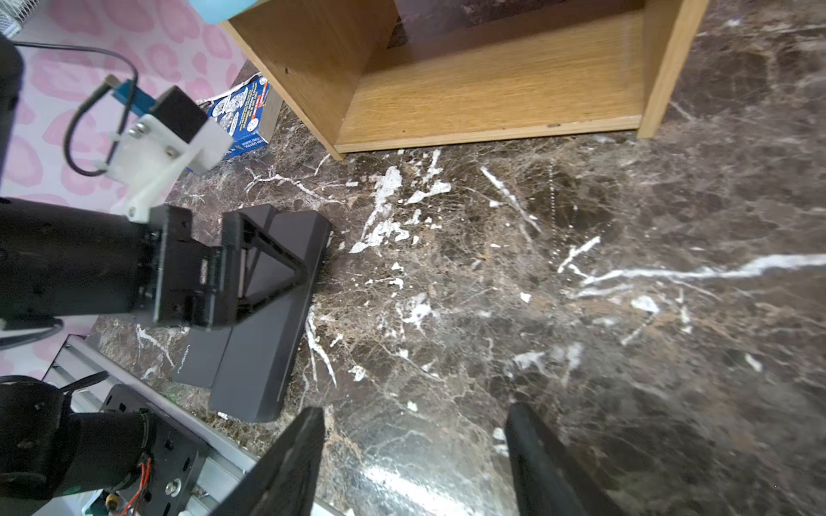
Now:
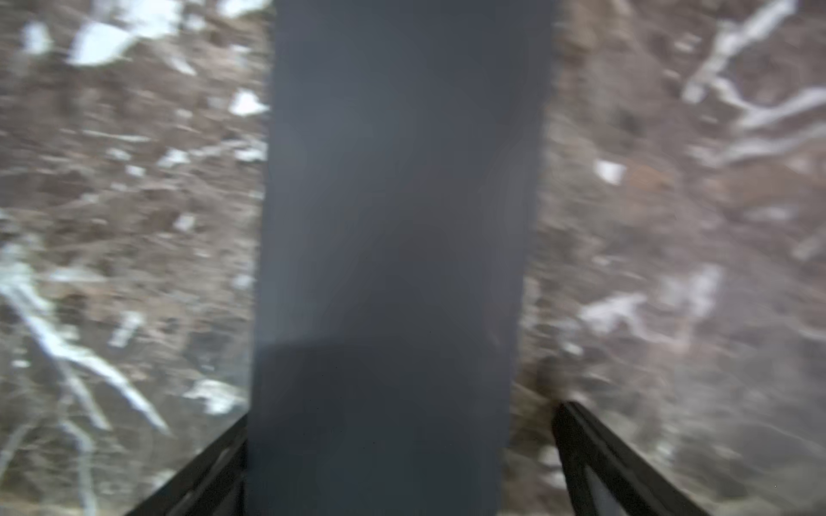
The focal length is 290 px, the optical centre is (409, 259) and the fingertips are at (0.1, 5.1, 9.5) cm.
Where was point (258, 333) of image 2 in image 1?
[379, 348]
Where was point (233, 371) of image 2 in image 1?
[367, 363]
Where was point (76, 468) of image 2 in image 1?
[300, 397]
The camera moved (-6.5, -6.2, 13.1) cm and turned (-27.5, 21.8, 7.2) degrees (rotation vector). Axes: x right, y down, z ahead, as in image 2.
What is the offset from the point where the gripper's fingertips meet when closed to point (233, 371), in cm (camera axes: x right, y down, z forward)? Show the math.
Match in image 1: (367, 363)
Lens distortion: small
Without the rotation = (367, 363) rotated by (27.5, -21.8, -7.2) degrees = (252, 234)
Parallax in y = 234 - 371 = -137 px
Pixels from centre = 234 - 259 = -25 px
Depth = (focal length * move down - pixels from centre * move ahead) / parallax = (290 * (-6.2) - (-25) * 13.1) / (-137) = (-1798 - (-327.5)) / (-137) = -1470.5 / (-137) = 10.7 cm
Right of the camera ~ -6.5 cm
Down from the camera ~ 3.9 cm
From the fingertips = (right, down, depth) - fingertips = (-6.5, 3.9, 10.7) - (0.1, 5.1, 9.5) = (-6.6, -1.2, 1.2) cm
Would closing now pinch that exact spot? no
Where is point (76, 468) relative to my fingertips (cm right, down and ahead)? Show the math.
Match in image 1: (300, 397)
Lens distortion: small
Without the rotation = (300, 397) rotated by (27.5, -21.8, -7.2) degrees = (183, 281)
Parallax in y = 281 - 468 = -187 px
Pixels from centre = 281 - 259 = 22 px
Depth = (focal length * move down - pixels from centre * move ahead) / parallax = (290 * (-6.2) - 22 * 13.1) / (-187) = (-1798 - 288.2) / (-187) = -2086.2 / (-187) = 11.2 cm
Right of the camera ~ -12.9 cm
Down from the camera ~ 7.6 cm
From the fingertips = (right, down, depth) - fingertips = (-12.9, 7.6, 11.2) - (0.1, 5.1, 9.5) = (-13.0, 2.5, 1.7) cm
Would closing now pinch that exact spot? no
